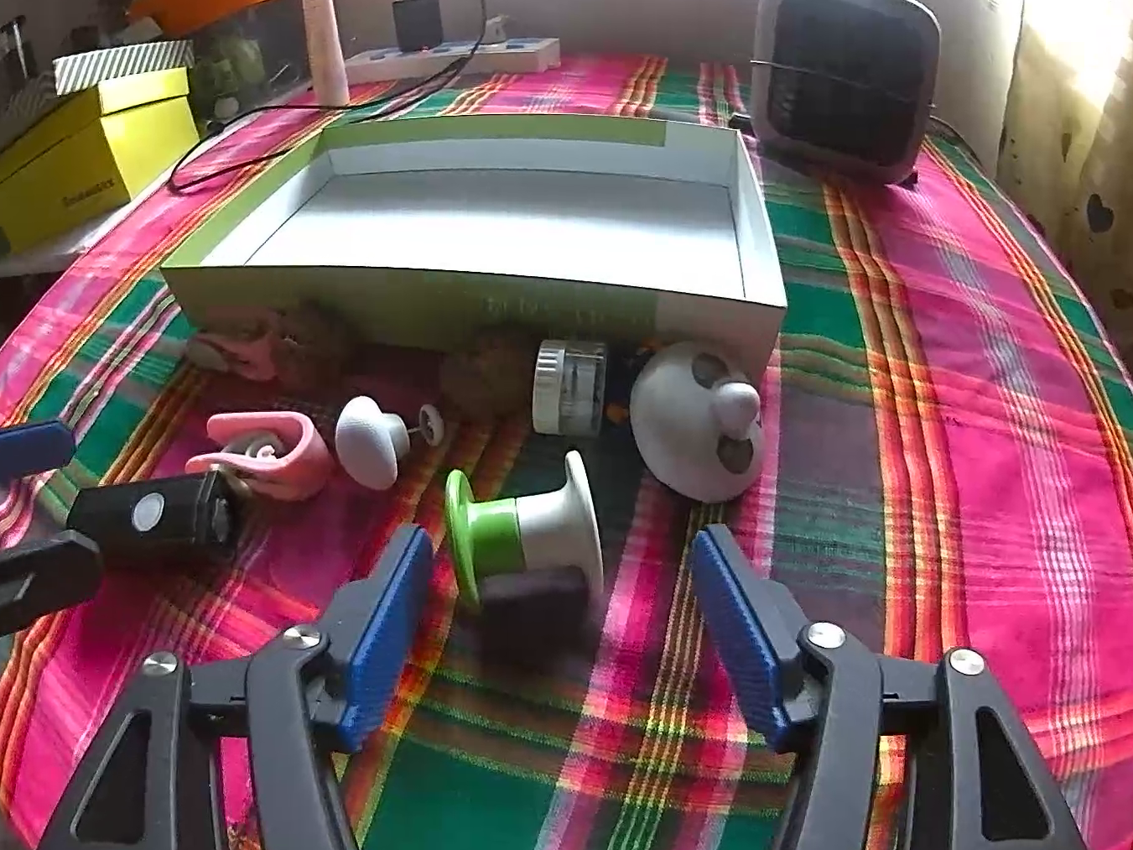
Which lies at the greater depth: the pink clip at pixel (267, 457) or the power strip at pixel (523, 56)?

The power strip, it's more distant.

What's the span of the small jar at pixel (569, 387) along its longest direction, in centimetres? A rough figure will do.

Roughly 3cm at its longest.

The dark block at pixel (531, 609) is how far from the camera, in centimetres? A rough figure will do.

Looks like 12cm.

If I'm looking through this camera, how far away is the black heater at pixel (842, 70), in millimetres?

221mm.

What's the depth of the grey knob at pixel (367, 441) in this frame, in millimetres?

Close to 127mm.

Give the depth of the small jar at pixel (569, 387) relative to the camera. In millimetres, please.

I'd say 134mm.

